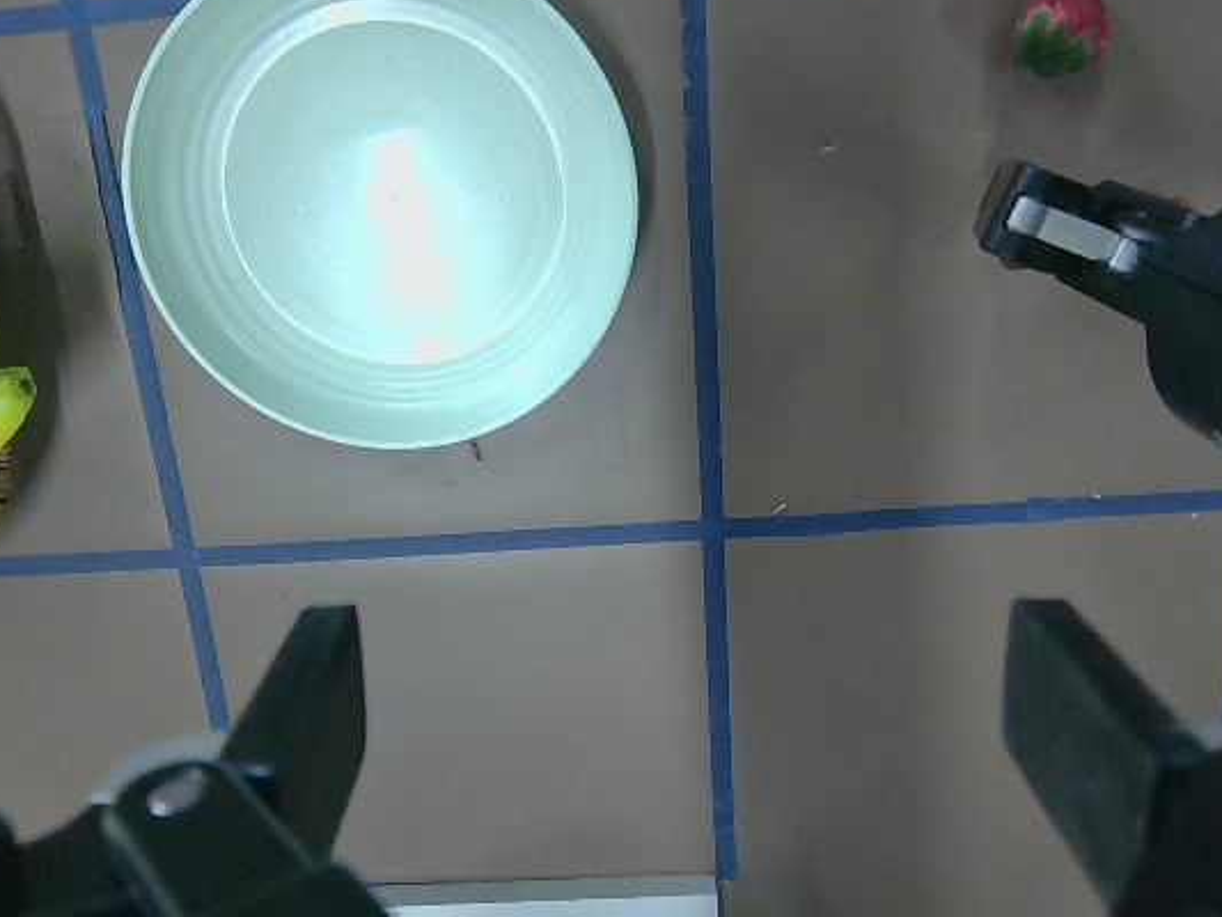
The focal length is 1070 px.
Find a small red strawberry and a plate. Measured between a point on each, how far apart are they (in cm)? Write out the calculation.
Small red strawberry: at (1062, 24), depth: about 37.9 cm
Plate: at (381, 182), depth: about 42.4 cm
Gap across the image: about 25.5 cm
Depth gap = 42.4 - 37.9 = 4.5 cm
Total distance = sqrt(gap across the image^2 + depth gap^2) = sqrt(25.5^2 + 4.5^2) = 25.9 cm
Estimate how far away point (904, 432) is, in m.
0.46
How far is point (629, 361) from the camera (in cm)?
45.2
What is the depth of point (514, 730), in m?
0.51
